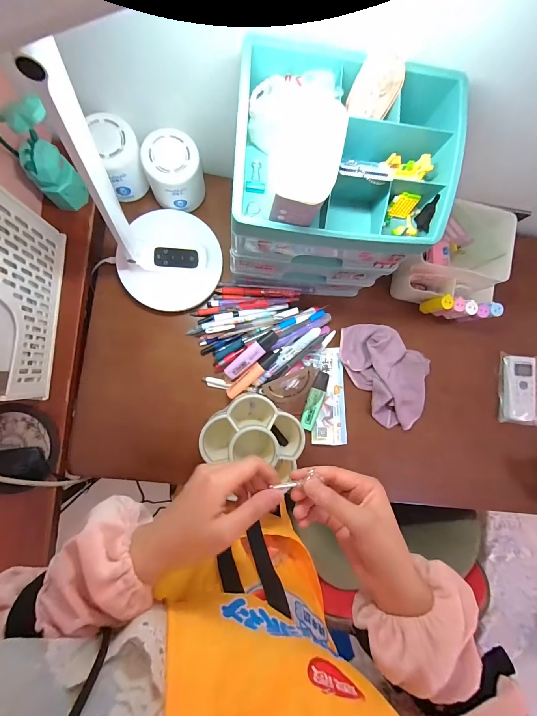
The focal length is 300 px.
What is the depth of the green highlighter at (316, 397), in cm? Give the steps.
Opposite edges: (324, 372), (305, 430)
Real size ≈ 10.9 cm
Apparent size = √((324 - 305)² + (430 - 372)²) = 61 px
Depth = focal length · real size / apparent size = 300 · 10.9 / 61 = 53.6 cm
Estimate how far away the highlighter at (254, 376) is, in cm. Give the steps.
Opposite edges: (227, 397), (277, 352)
Real size ≈ 11.4 cm
Apparent size = √((277 - 227)² + (397 - 352)²) = 67 px
Depth = focal length · real size / apparent size = 300 · 11.4 / 67 = 51.0 cm
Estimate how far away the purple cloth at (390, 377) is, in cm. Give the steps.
Opposite edges: (349, 326), (410, 429)
Real size ≈ 21.5 cm
Apparent size = √((410 - 349)² + (429 - 326)²) = 120 px
Depth = focal length · real size / apparent size = 300 · 21.5 / 120 = 53.8 cm
